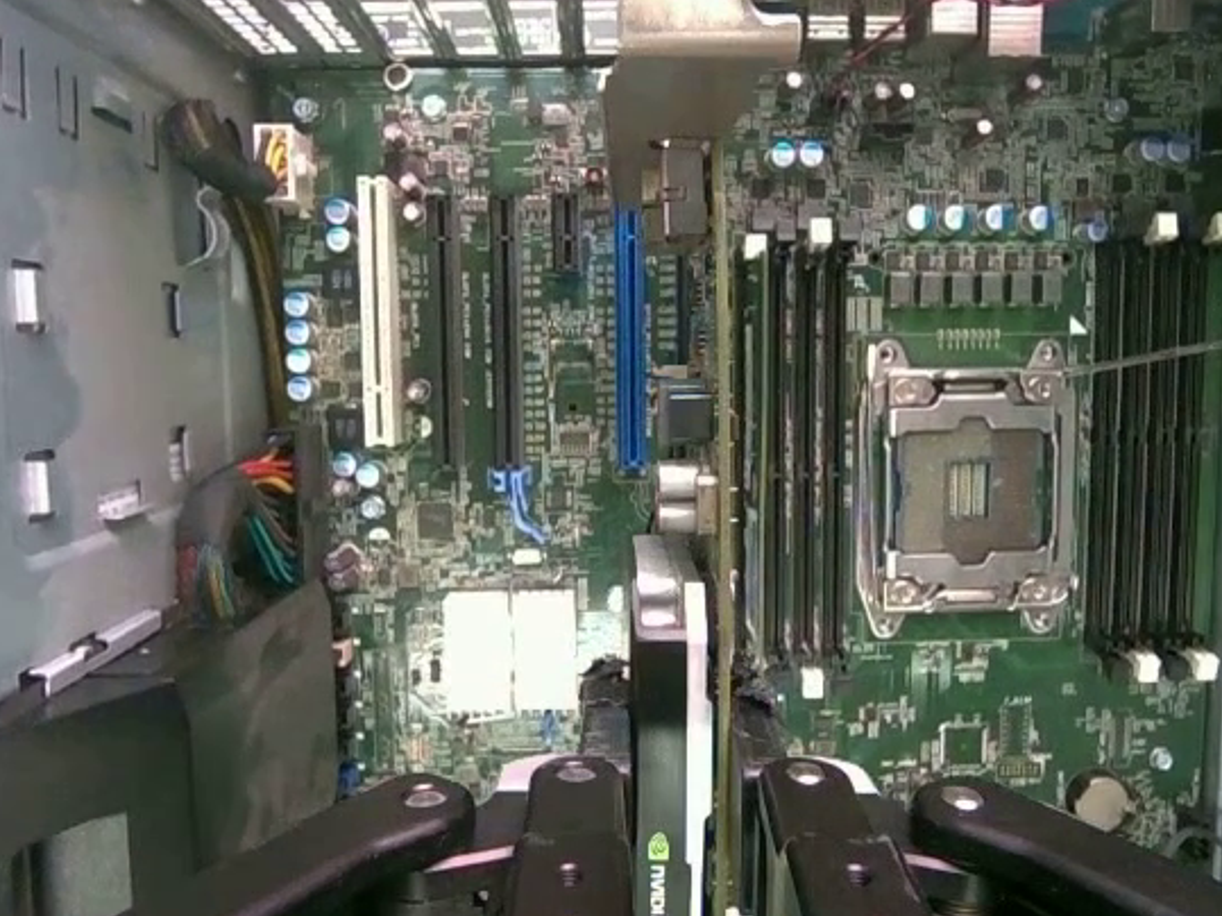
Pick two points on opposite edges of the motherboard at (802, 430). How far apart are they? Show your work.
True size ≈ 30.3 cm
Endpoints: (329, 442), (1213, 420)
Size in the image = √((1213 − 329)² + (442 − 420)²) = 884 px
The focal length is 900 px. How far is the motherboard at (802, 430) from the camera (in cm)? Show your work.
Depth = focal length × true size / size in the image = 900 × 30.3 / 884 = 30.8 cm
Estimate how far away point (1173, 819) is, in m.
0.321
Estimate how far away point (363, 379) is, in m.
0.287
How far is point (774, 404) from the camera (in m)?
0.301
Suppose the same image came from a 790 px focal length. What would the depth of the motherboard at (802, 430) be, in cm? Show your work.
Depth = focal length × true size / size in the image = 790 × 30.3 / 884 = 27.1 cm
